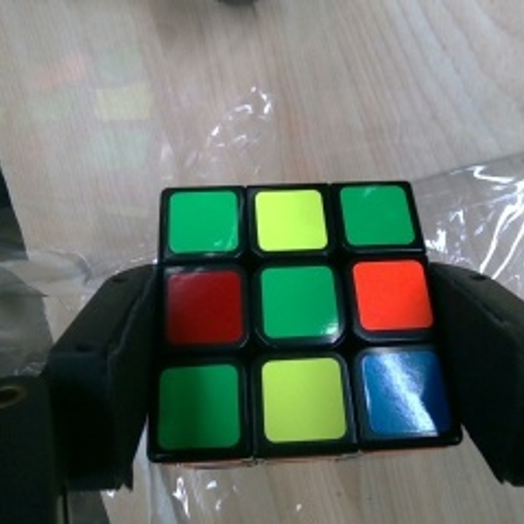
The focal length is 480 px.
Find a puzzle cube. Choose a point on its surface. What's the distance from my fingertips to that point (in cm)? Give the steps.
Where the fingertips would meet: at (290, 289), depth ≈ 11.2 cm
Puzzle cube: at (293, 317), depth ≈ 9.4 cm
Forward = object depth - fingertip depth = 9.4 - 11.2 = -1.8 cm
Right of the fingertips ≈ -0.1 cm
Down from the fingertips ≈ 0.5 cm
Distance = √(forward² + right² + down²) = √((-1.8)² + (-0.1)² + 0.5²) = 1.9 cm
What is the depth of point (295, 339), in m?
0.09
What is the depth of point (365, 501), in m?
0.23
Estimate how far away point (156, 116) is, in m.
0.23
